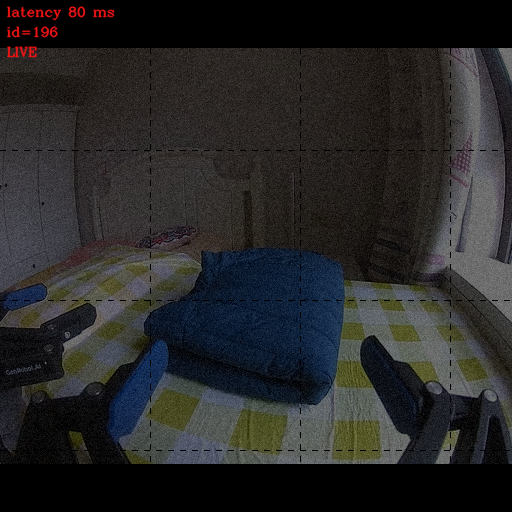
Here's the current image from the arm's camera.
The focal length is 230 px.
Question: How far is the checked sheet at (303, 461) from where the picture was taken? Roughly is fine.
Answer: It's 18 centimeters away.

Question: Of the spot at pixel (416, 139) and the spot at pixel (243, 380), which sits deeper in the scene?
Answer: The spot at pixel (416, 139) lies farther out.

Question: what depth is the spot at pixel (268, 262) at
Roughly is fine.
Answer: Close to 48 centimeters.

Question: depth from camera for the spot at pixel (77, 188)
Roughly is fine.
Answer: About 175 centimeters.

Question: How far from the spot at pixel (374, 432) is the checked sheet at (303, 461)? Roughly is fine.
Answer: Best guess: 10 centimeters.

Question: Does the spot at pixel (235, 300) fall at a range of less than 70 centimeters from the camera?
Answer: Yes.

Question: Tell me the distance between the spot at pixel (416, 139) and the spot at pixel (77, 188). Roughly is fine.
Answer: It comes to 261 centimeters.

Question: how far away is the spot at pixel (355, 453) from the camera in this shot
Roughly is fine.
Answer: Roughly 18 centimeters.

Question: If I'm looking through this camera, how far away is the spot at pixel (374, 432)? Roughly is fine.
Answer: I'd say 20 centimeters.

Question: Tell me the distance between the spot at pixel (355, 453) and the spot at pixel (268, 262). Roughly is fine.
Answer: Somewhere around 38 centimeters.

